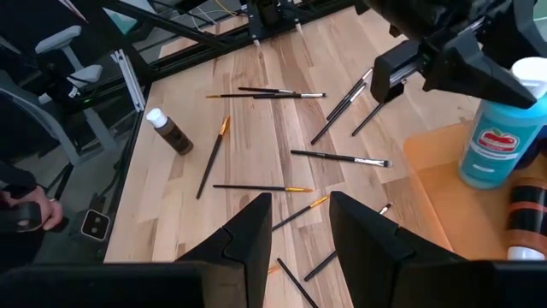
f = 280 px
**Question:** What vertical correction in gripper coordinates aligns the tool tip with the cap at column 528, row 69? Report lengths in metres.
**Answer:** 0.042 up

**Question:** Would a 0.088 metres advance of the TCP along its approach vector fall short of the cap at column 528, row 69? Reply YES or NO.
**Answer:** YES

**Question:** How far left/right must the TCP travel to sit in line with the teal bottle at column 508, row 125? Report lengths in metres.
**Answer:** 0.188 right

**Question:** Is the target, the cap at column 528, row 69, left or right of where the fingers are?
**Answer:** right

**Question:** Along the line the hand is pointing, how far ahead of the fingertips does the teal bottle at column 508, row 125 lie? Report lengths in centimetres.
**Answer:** 13.8

